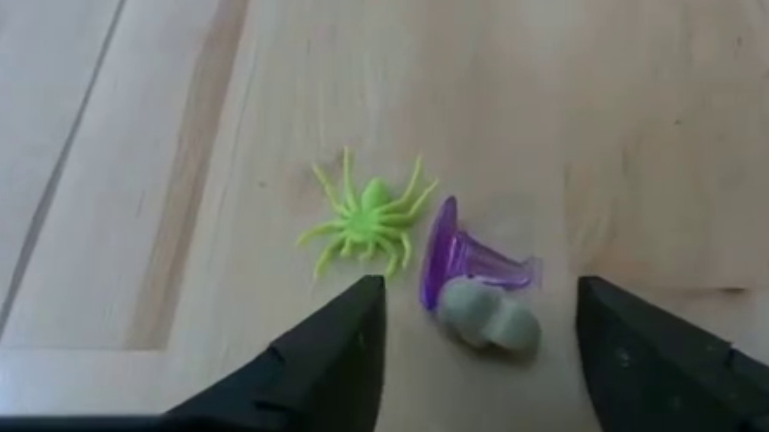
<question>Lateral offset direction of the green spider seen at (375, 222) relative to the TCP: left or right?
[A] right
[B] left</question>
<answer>[B] left</answer>
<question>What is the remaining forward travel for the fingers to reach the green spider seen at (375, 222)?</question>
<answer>1.9 centimeters</answer>
